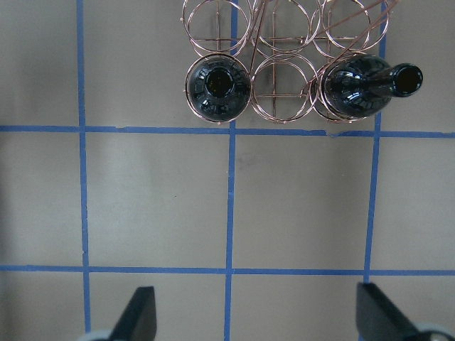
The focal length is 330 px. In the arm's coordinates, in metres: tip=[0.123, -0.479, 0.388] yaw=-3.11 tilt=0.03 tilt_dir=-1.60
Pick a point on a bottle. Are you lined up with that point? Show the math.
Bottle: pixel (362, 83)
Going straight down, the gripper lands at: (236, 190)
Gap right in the picture: about 0.130 m
Gap up in the picture: about 0.137 m
Picture right, in the arm's axes = (cos(yaw), sin(yaw)) = (cos(-3.11), sin(-3.11)) = (-1.000, -0.032)
Picture up, in the arm's axes = (-sin(yaw), cos(yaw)) = (0.032, -1.000)
Move = gap right * picture right + gap up * picture up = 0.130 * (-1.000, -0.032) + 0.137 * (0.032, -1.000) = (-0.126, -0.141) m
Target = tip + move = (0.123, -0.479) + (-0.126, -0.141) = (-0.003, -0.620) m
Length of the move = sqrt((-0.126)^2 + (-0.141)^2) = 0.189 m
Lined up (within 0.02 m)? 0.189 >= 0.02, so no
